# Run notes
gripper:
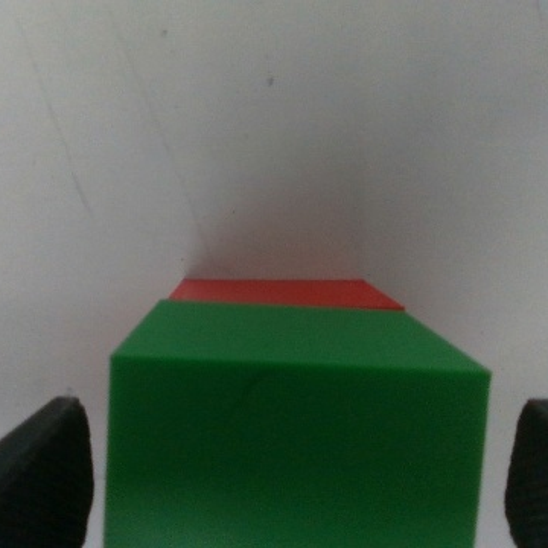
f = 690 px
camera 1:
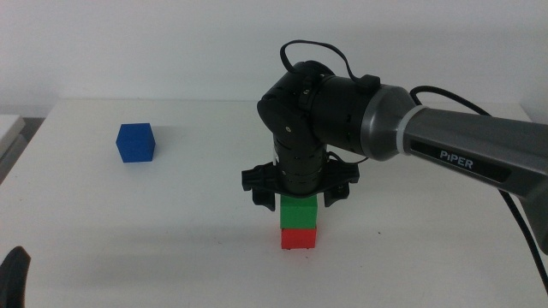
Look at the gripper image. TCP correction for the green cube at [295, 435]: 1 millimetre left, 14 millimetres up
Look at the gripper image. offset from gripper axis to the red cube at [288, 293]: 0 millimetres left, 8 millimetres up
